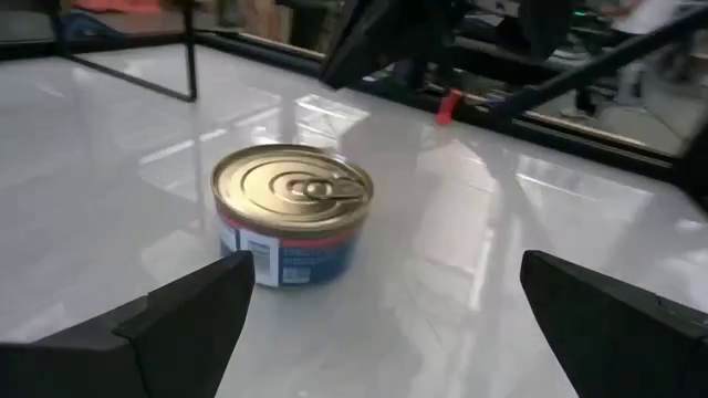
approach-axis distance from the fingertips to the gold-lidded tin @ <293, 194> (inches):
2.7
wrist-cam fingertip alignment to the gold-lidded tin @ <293, 194> (inches; positive means left and down):
+1.6, +0.0
